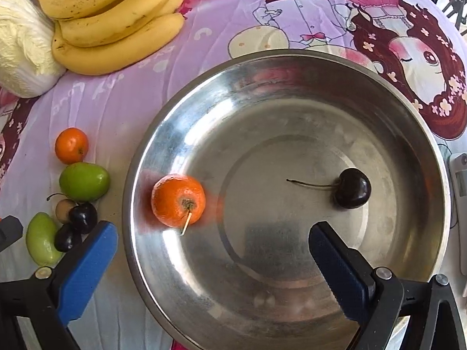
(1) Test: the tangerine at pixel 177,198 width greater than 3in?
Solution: no
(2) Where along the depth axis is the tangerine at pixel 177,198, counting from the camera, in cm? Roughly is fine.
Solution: Looks like 15cm.
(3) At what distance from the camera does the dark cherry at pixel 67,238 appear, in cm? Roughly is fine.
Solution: Around 17cm.
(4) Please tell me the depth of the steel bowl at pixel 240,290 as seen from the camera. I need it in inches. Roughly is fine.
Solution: It's about 6in away.
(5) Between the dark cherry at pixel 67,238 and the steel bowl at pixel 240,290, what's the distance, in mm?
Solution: Roughly 147mm.
